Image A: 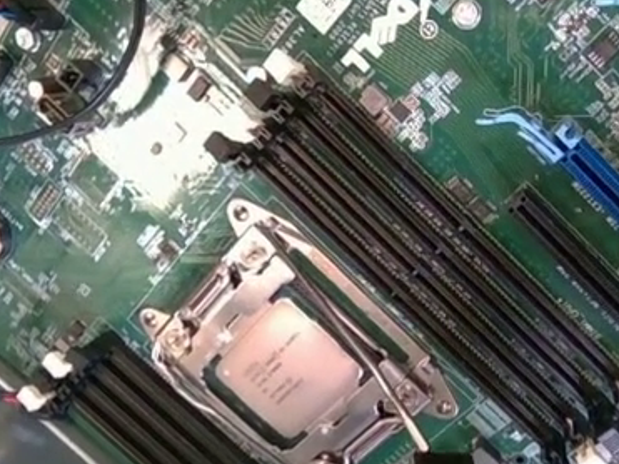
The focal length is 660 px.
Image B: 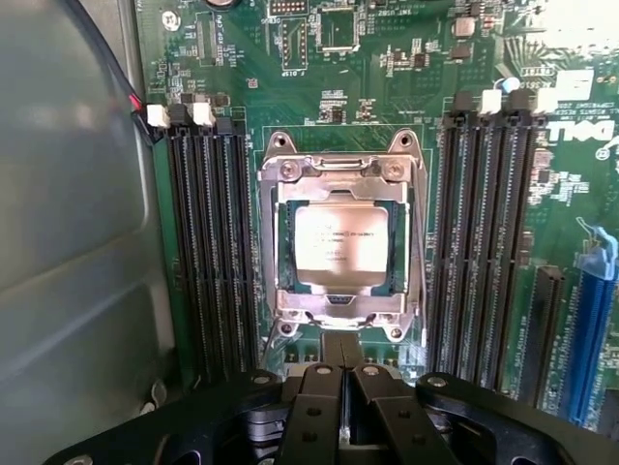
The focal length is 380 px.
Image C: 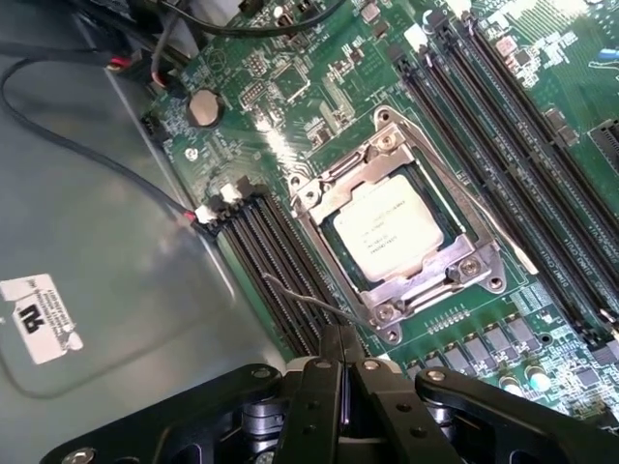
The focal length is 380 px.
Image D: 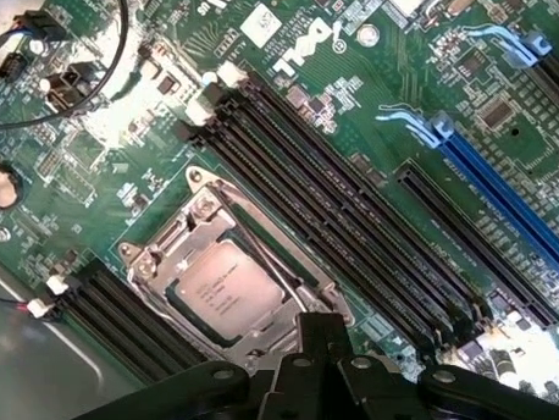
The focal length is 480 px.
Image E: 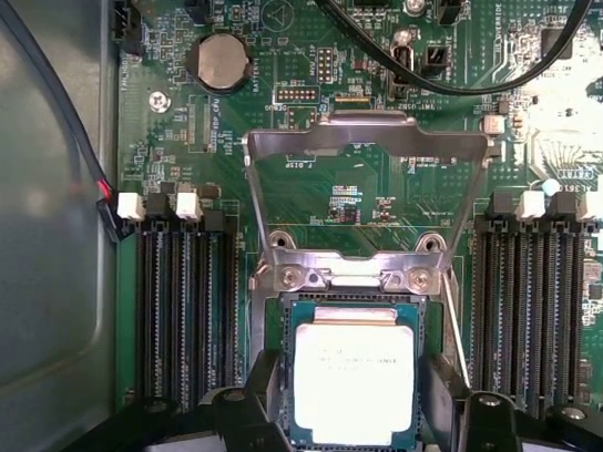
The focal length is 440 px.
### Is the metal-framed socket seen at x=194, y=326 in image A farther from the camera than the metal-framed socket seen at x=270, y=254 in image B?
Yes.

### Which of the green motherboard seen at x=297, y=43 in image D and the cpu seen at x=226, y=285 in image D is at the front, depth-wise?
The green motherboard.

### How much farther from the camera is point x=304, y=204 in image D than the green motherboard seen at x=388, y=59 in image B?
4.4 cm.

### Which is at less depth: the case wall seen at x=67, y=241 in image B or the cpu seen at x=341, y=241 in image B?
The case wall.

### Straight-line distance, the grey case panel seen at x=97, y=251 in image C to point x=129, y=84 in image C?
13.6 cm.

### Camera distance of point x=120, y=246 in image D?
23.5 cm.

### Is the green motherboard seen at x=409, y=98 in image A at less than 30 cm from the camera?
Yes.

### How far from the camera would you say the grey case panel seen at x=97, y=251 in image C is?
15.8 cm.

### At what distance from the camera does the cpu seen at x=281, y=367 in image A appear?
22.3 cm.

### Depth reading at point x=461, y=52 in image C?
16.5 cm.

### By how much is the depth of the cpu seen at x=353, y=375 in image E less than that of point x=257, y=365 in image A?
7.8 cm.

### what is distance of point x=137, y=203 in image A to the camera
23.3 cm.

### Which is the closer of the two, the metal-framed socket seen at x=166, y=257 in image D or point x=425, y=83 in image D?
Point x=425, y=83 in image D.

